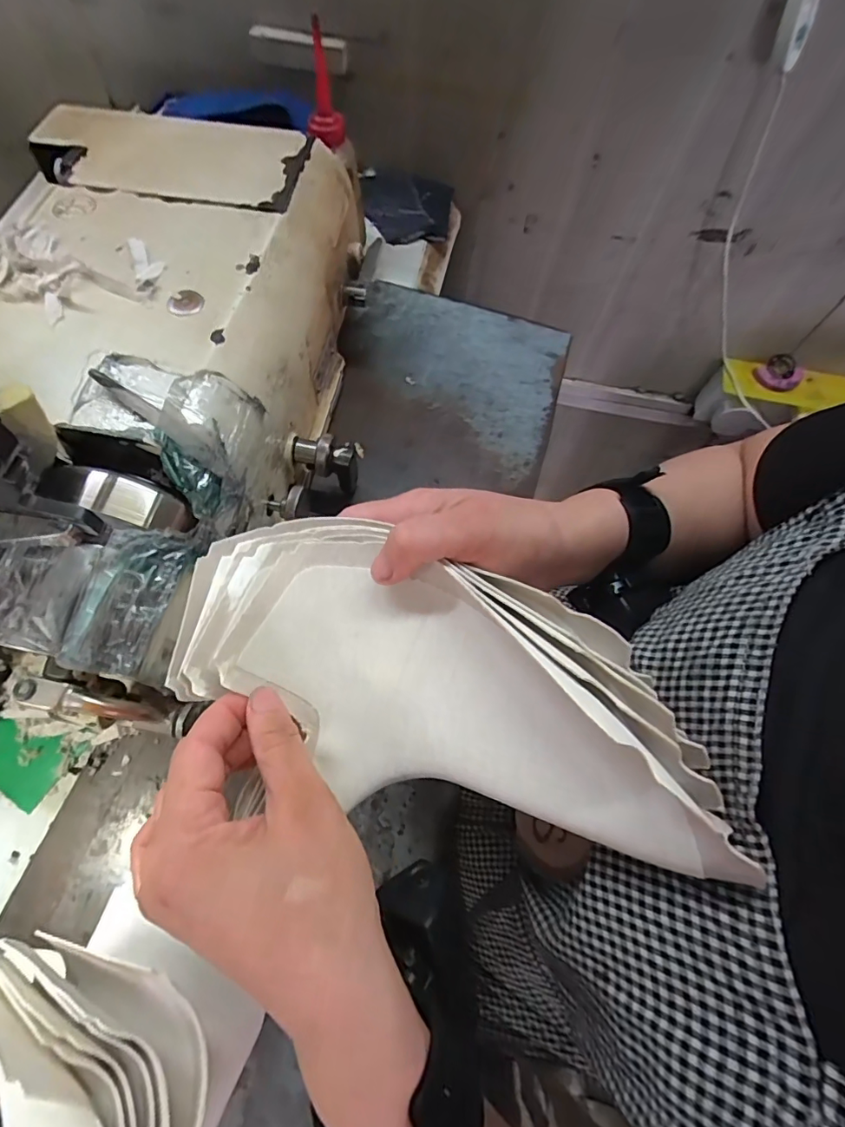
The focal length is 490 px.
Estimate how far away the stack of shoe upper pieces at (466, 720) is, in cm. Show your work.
Endpoints: (177, 632), (763, 883)
Physical size ≈ 28.1 cm
Apparent size = √((763 - 177)² + (883 - 632)²) = 637 px
Distance from the camera = focal length × physical size / apparent size = 490 × 28.1 / 637 = 21.6 cm
